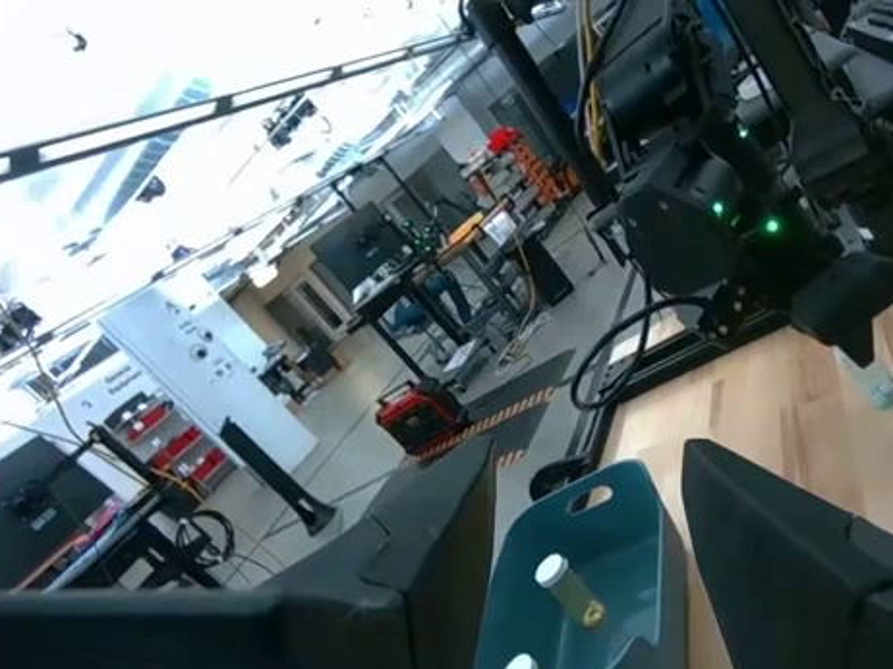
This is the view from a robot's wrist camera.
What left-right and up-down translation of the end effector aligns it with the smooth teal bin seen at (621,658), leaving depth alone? 37 mm right, 222 mm down
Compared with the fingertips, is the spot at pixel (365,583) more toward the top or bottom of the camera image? bottom
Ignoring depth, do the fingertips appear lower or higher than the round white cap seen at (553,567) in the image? higher
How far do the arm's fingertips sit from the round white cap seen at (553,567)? 397 mm
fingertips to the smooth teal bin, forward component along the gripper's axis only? 172 mm
